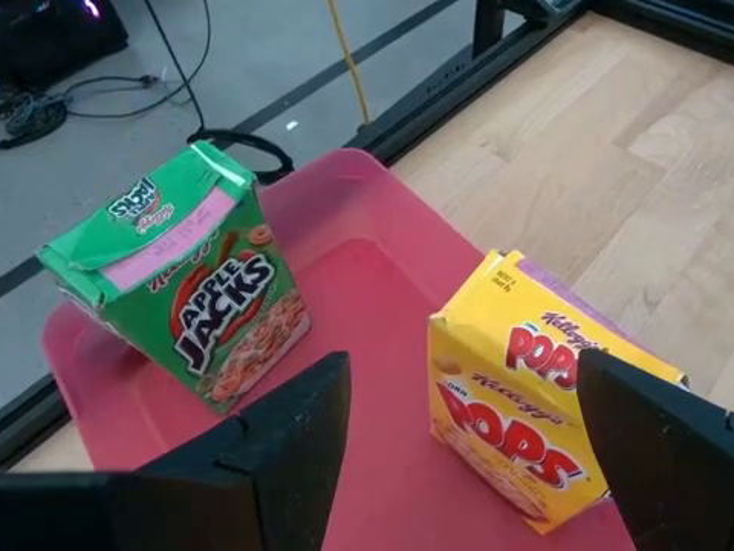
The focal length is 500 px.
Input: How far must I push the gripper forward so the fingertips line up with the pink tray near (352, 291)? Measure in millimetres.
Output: 190 mm
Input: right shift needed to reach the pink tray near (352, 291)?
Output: no
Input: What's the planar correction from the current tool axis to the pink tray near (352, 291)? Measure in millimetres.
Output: left: 50 mm, then down: 56 mm
